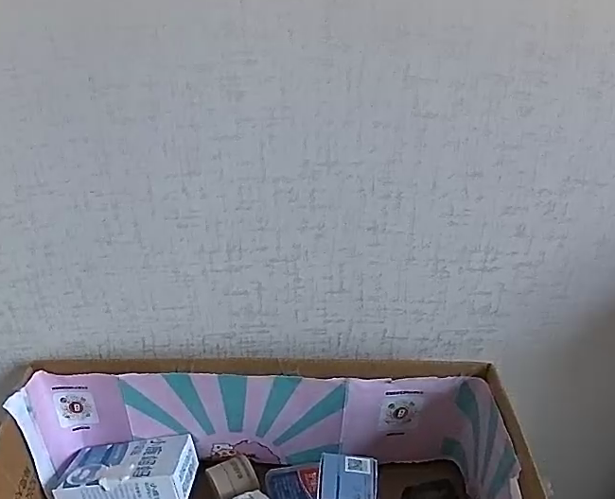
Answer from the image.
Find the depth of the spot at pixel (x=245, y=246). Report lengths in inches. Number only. 12.8
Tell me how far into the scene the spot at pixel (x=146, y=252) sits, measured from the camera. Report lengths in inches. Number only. 12.6
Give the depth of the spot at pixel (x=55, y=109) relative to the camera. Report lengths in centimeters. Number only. 27.9
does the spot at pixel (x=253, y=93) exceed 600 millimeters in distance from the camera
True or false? False.
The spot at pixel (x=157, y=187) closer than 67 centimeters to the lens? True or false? True.
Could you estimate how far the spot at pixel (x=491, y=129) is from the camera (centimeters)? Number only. 30.2
